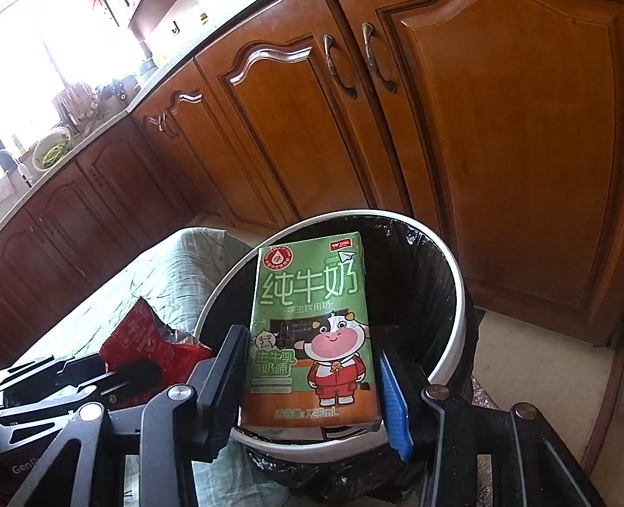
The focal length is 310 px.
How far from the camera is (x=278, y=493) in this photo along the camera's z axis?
0.544 feet

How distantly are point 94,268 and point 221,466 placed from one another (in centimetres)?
154.8

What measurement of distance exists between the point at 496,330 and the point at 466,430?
0.656 meters

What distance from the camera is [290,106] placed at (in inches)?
22.14

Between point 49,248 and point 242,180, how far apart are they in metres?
1.090

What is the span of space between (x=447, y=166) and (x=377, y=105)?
0.145m

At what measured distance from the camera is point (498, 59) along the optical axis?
0.266 metres

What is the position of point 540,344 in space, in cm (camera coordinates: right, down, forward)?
(48.3, 19.1, 51.1)

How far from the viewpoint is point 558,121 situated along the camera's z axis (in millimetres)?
262

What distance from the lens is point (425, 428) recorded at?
6.8cm

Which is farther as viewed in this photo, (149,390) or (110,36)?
(110,36)

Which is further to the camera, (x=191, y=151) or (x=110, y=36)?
(x=110, y=36)

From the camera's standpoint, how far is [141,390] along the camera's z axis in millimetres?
142

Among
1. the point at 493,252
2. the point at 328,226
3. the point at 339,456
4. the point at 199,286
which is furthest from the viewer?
the point at 493,252

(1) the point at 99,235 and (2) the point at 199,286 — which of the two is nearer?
(2) the point at 199,286

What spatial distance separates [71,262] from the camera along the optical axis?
4.004 feet

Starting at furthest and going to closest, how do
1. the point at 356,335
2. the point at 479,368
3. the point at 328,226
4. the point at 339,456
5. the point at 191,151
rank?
the point at 191,151
the point at 479,368
the point at 328,226
the point at 339,456
the point at 356,335

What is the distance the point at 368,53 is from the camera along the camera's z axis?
1.166 ft

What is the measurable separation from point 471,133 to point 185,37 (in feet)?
5.868

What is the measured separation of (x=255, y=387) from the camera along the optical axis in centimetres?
9.9

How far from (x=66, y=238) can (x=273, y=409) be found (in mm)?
1610

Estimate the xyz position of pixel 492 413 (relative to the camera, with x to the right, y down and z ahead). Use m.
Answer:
(0.052, 0.046, 0.070)

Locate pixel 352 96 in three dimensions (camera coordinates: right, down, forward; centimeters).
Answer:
(6.5, -24.6, 44.4)
